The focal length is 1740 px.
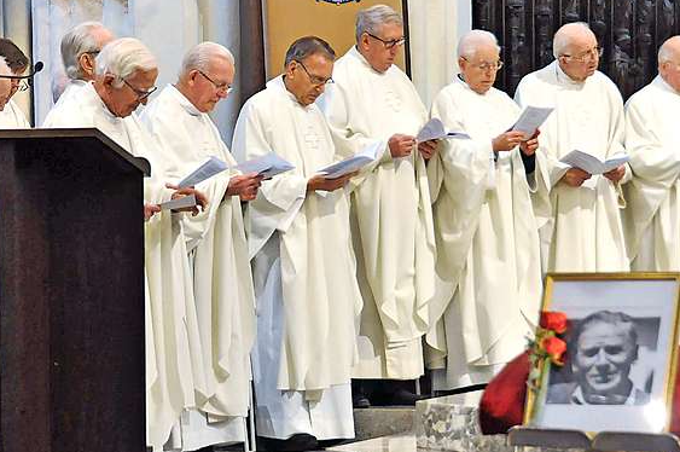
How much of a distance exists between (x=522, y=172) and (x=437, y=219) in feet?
1.60

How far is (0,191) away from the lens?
5144mm

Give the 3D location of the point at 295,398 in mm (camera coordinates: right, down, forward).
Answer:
(-201, 775, 7805)

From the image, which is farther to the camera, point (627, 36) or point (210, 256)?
point (627, 36)

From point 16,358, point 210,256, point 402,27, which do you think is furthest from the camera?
point 402,27

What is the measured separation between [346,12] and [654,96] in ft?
5.55

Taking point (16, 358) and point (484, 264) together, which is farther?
point (484, 264)

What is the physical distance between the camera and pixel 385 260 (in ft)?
26.8

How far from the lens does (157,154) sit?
282 inches

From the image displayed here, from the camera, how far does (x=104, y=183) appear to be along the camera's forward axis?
5.37 m

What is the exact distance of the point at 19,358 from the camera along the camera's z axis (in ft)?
16.9

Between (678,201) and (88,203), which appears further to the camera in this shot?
(678,201)

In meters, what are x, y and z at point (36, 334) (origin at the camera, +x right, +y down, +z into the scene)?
(-0.91, 0.33, 5.22)

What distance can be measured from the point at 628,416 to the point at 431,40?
22.0 feet

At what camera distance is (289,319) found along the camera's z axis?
306 inches

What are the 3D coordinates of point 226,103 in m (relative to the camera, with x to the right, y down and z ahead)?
(-0.58, -0.62, 8.88)

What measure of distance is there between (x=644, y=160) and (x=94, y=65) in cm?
318

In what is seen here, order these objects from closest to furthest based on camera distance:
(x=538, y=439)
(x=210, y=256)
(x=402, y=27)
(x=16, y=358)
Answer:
(x=538, y=439), (x=16, y=358), (x=210, y=256), (x=402, y=27)

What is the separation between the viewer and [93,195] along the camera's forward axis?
535 cm

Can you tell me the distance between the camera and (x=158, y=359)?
662cm

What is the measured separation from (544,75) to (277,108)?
5.86ft

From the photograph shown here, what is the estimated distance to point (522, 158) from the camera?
871 cm

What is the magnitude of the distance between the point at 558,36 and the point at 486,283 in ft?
4.93
